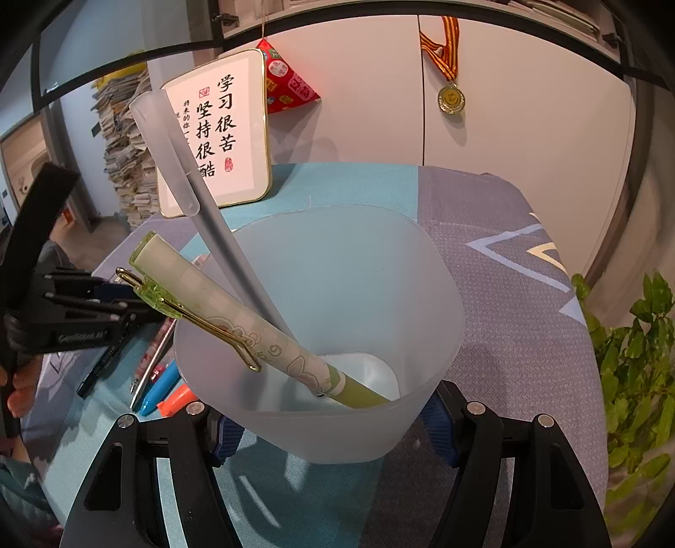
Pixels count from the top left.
**What's nearer the camera in this picture, point x=293, y=251 or point x=144, y=361?**
Point x=293, y=251

**What's nearer the camera in this picture, point x=238, y=126 or point x=259, y=493?**
Point x=259, y=493

**What's nearer the camera in this picture, point x=473, y=435 or point x=517, y=180?**
Point x=473, y=435

**I want to know how far point x=205, y=357 is from the camera. (in centimeters)**
7.4 centimetres

**Taking depth into account, what's the distance between point x=473, y=435 and point x=144, y=361 (centimeters)?**
20.2 centimetres

